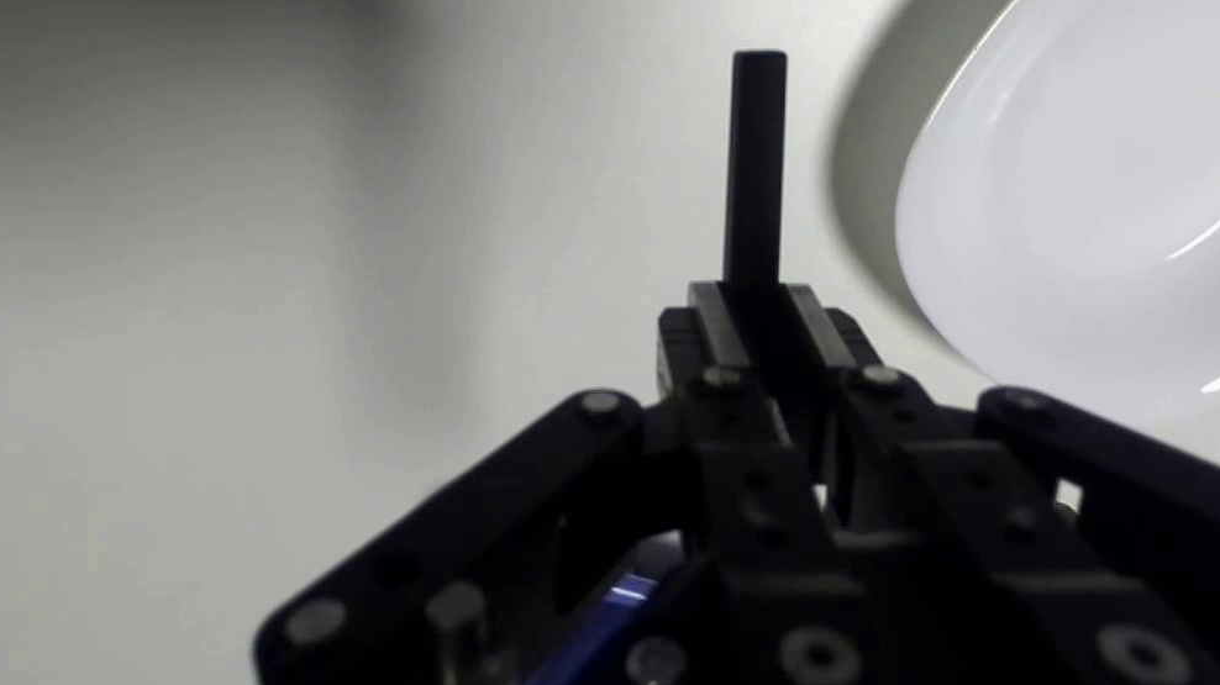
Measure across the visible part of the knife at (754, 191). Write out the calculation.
Physical size ≈ 4.7 cm
Edges: (750, 292), (761, 50)
Size in the image = √((761 − 750)² + (292 − 50)²) = 242 px
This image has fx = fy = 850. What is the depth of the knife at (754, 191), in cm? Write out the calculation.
Distance from the camera = focal length × physical size / size in the image = 850 × 4.7 / 242 = 16.5 cm
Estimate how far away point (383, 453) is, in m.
0.374
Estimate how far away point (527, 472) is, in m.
0.106
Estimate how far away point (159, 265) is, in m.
0.330
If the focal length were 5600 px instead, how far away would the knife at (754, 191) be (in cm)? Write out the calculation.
Distance from the camera = focal length × physical size / size in the image = 5600 × 4.7 / 242 = 108.8 cm
